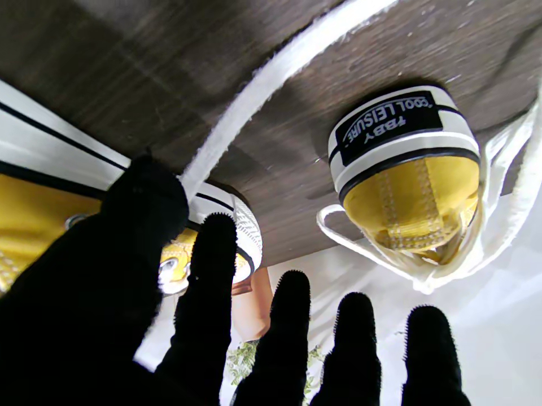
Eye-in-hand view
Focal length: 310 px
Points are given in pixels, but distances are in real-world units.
Tell me the distance between the spot at pixel 244,107 and the spot at pixel 241,82.
Answer: 1.0cm
Please report the distance between the lens and the spot at pixel 455,142.
Answer: 11.8cm
What distance separates the spot at pixel 314,60 from the spot at pixel 68,80?
Answer: 7.7cm
Measure the straight-line distance from the spot at pixel 455,142 to the spot at pixel 532,26.
Answer: 4.6cm
Checking: how far is the spot at pixel 521,17 from my camera right now?
Answer: 10.7cm
Can you tell how far the spot at pixel 68,80 is from the camera?
Answer: 9.3cm
